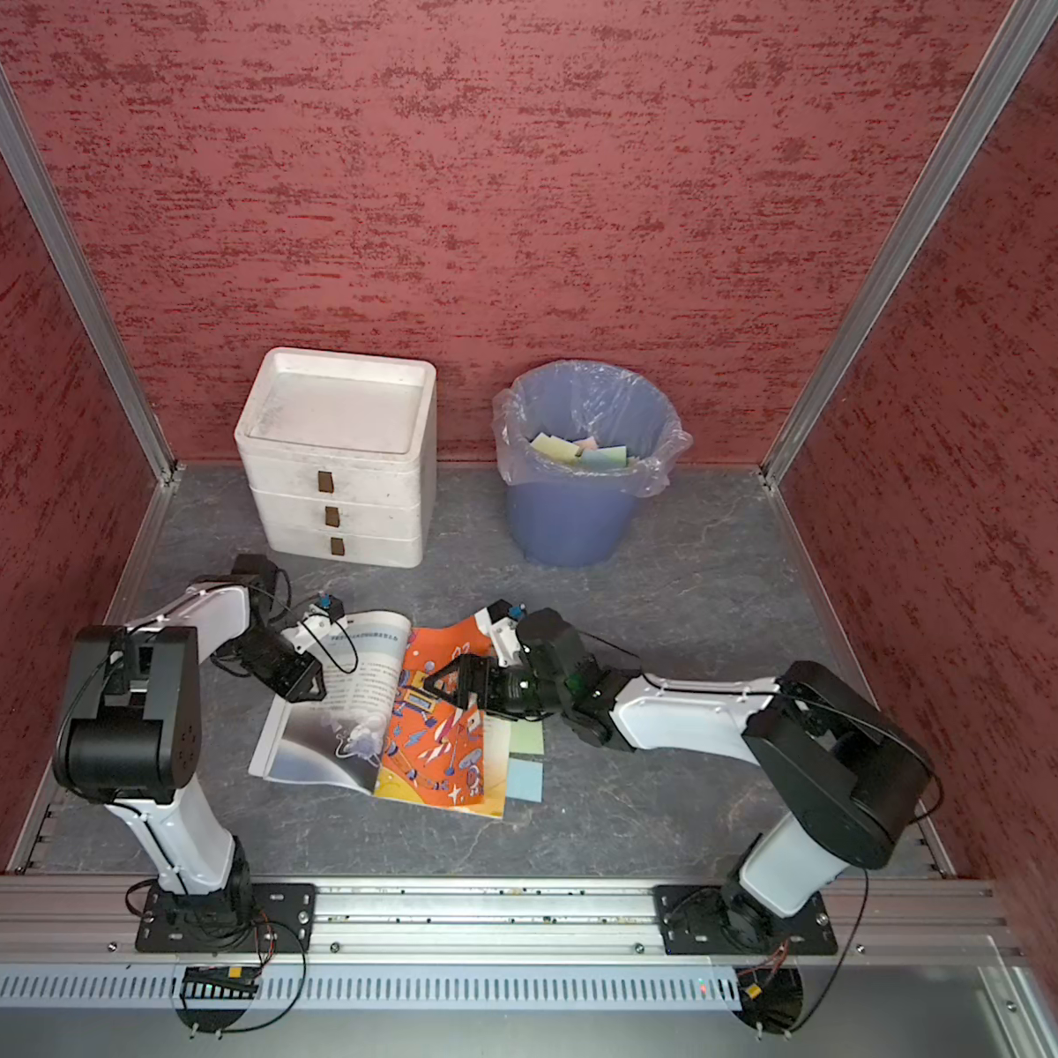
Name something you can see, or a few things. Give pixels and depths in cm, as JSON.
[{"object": "white three-drawer storage box", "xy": [342, 465], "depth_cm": 90.8}, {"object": "blue plastic trash bin", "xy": [578, 473], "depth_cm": 84.5}, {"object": "aluminium front rail", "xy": [380, 923], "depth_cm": 76.6}]
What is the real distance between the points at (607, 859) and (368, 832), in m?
0.304
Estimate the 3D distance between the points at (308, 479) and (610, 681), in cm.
50.9
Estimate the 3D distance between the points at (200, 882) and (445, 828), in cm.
32.1
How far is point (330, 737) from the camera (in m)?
0.882
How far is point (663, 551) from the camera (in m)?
1.114
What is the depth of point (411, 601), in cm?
104.6
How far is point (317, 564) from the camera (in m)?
1.083
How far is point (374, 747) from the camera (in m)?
0.857
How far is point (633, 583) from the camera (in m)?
1.071
